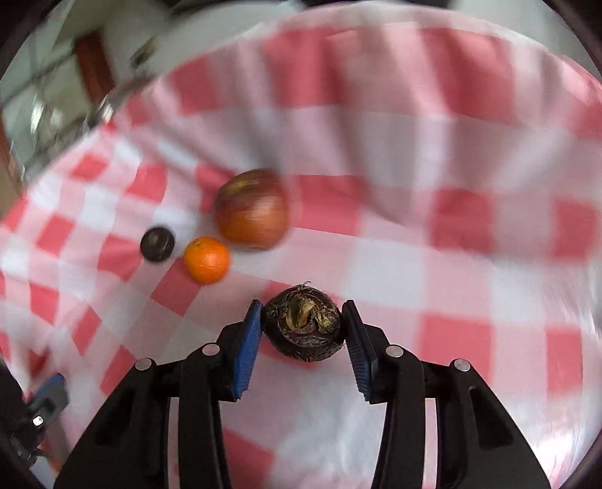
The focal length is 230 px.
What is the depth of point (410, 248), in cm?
16.9
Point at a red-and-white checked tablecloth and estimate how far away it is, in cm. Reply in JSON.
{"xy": [414, 263], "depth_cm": 15.9}
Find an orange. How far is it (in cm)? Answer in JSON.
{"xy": [207, 259], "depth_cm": 16.3}
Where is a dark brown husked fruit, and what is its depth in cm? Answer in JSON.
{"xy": [304, 325], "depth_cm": 10.0}
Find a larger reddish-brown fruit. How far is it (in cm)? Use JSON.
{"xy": [251, 208], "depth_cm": 16.5}
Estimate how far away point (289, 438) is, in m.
0.096
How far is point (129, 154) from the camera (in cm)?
23.2
